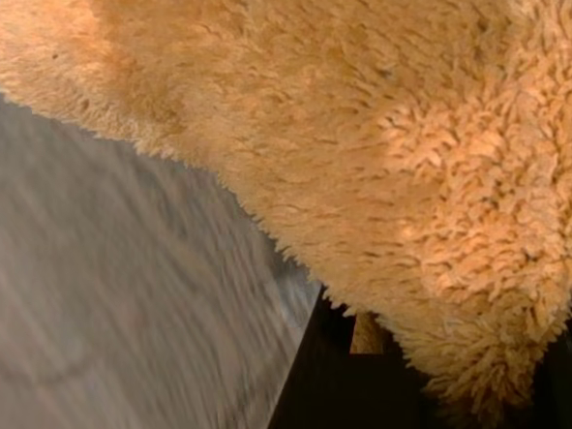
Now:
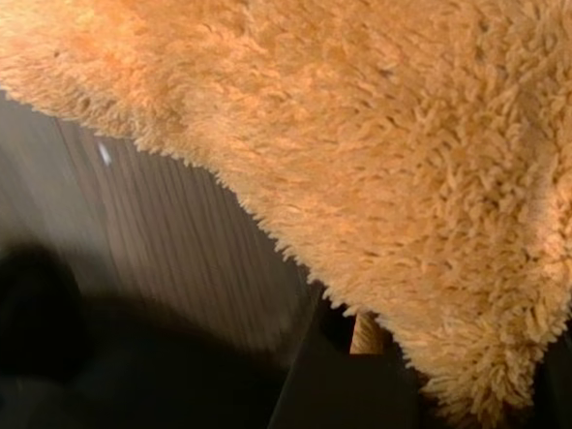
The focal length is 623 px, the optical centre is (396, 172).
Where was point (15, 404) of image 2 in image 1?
out of view
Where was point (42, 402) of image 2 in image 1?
out of view
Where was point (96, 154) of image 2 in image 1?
out of view
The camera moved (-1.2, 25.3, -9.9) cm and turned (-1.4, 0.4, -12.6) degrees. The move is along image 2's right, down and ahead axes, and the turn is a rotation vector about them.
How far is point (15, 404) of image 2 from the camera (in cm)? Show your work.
Same point in image 1: out of view, so can't triangulate
Estimated depth ≈ 34.2 cm
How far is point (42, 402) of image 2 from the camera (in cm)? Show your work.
Same point in image 1: out of view, so can't triangulate
Estimated depth ≈ 34.5 cm
